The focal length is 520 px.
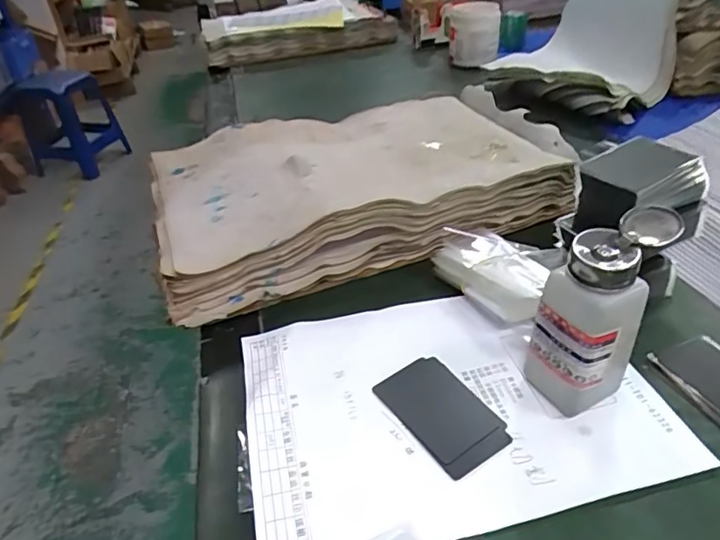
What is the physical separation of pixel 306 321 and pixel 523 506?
226mm

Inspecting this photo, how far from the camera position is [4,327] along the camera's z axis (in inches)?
66.77

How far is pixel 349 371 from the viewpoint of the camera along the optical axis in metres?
0.423

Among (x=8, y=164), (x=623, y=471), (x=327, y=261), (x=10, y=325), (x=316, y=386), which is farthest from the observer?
(x=8, y=164)

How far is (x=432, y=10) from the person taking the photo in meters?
1.267

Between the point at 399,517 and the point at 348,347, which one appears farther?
the point at 348,347

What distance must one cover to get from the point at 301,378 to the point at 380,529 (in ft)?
0.432

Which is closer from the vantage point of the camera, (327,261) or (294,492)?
(294,492)

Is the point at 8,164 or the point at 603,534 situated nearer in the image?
the point at 603,534

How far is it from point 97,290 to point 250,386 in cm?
164.2

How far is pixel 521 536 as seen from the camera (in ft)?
1.023

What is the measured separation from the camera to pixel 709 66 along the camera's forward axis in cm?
85.2

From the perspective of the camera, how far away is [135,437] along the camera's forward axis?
4.411 ft

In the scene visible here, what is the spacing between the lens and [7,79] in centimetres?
215.1

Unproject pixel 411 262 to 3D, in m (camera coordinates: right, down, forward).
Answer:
(0.052, -0.008, 0.533)

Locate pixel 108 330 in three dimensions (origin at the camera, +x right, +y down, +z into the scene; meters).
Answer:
(-0.806, 0.195, 1.679)

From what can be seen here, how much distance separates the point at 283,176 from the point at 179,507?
0.974 metres

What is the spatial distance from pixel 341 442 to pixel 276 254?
17.9cm

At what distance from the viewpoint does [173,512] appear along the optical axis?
118.4cm

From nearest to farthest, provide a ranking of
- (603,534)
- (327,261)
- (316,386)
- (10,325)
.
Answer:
(603,534) < (316,386) < (327,261) < (10,325)

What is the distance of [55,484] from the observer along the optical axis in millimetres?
1233

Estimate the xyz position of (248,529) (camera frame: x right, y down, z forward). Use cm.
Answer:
(-7.0, 16.4, 33.0)

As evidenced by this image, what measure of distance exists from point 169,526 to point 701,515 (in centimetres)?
113.9
